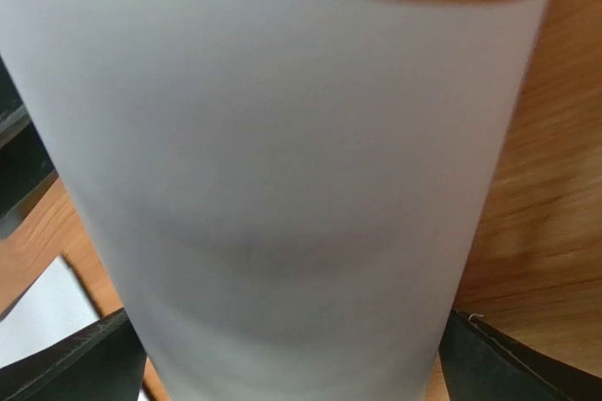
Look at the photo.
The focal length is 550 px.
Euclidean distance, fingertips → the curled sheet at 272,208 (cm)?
About 6.7cm straight-line.
